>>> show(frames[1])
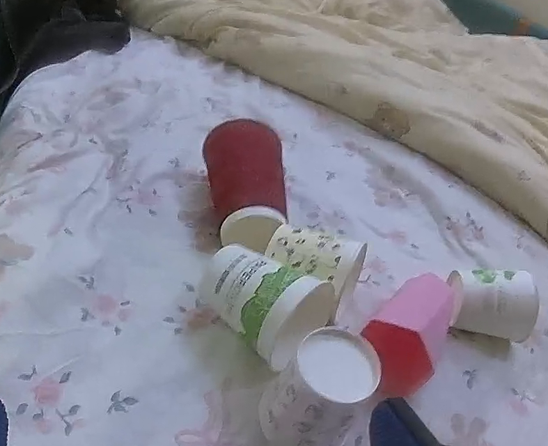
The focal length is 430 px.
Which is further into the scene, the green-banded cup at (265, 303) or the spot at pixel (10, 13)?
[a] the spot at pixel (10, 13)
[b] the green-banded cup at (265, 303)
a

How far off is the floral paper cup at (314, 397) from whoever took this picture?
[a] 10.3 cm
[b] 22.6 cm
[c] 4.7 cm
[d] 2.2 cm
b

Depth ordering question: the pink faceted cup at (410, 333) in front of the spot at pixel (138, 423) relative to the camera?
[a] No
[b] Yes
a

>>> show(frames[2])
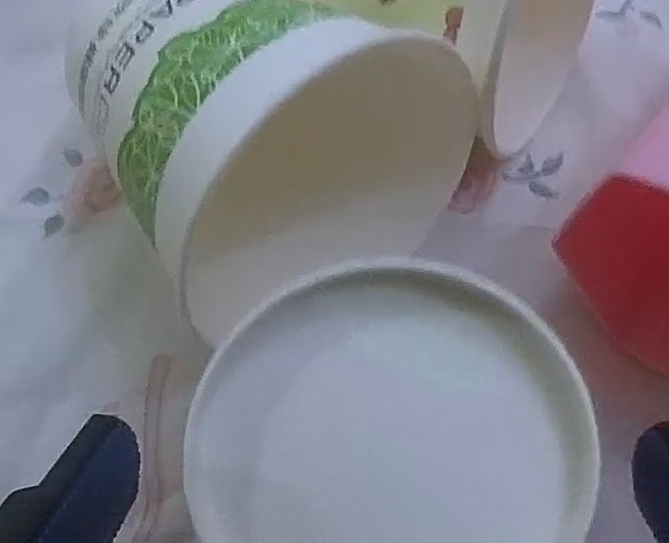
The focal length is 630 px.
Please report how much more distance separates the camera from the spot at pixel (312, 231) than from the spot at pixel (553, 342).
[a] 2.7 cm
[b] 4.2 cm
b

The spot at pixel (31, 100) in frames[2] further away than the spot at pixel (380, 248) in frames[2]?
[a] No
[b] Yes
b

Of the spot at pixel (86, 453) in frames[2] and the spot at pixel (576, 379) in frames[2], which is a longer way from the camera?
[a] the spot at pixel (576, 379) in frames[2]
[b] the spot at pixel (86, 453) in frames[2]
b

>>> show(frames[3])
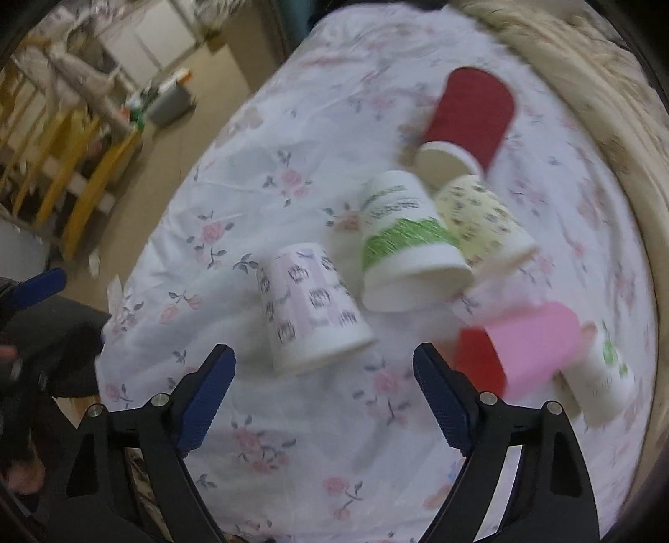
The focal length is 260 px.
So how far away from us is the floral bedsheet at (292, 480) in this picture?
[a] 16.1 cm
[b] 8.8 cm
a

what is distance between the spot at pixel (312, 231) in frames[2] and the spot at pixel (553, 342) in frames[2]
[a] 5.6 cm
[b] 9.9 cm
a

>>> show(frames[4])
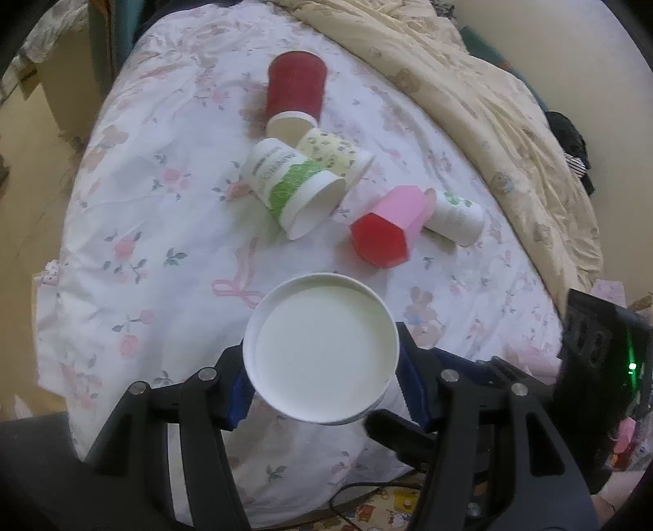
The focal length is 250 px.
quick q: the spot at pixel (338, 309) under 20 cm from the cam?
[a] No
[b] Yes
b

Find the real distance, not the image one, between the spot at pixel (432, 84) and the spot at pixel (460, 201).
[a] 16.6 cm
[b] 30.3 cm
b

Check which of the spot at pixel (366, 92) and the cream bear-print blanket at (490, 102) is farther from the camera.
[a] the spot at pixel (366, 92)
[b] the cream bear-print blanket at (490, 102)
b

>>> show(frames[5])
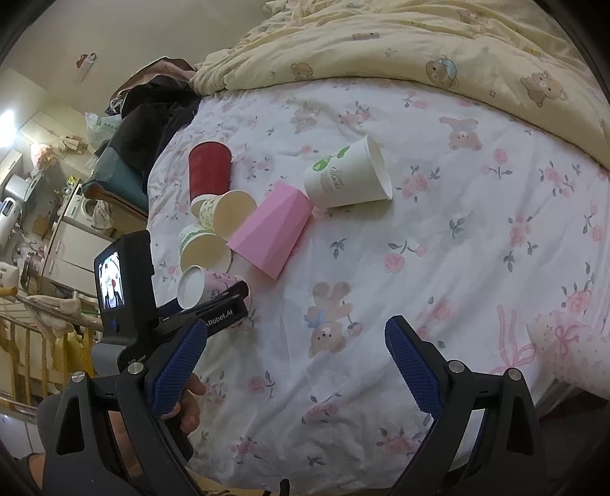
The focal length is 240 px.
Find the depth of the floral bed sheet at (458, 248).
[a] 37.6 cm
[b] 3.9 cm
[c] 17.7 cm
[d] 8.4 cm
c

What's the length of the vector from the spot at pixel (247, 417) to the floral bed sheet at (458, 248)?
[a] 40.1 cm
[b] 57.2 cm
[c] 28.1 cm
c

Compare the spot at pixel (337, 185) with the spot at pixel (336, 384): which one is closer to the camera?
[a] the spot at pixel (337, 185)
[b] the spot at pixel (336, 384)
b

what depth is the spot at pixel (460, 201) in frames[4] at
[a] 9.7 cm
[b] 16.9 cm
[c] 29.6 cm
c

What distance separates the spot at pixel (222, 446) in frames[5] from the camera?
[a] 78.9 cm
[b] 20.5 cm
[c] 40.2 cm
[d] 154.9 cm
b

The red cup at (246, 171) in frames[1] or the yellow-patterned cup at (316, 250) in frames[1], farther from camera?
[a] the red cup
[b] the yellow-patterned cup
a

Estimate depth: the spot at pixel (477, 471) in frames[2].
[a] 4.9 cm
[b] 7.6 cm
b

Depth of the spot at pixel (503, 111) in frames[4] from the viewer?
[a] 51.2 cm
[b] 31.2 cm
a

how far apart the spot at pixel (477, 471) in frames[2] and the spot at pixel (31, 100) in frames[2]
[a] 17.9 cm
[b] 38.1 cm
a

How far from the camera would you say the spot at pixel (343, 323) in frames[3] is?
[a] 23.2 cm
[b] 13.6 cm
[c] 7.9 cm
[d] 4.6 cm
b

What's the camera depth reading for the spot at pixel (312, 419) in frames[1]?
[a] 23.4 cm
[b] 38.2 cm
a

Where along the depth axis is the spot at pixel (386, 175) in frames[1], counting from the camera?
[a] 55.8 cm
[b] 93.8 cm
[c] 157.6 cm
a

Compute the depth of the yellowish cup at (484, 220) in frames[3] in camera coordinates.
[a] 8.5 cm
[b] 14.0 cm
b

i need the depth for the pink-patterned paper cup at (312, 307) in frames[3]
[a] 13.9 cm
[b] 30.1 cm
a

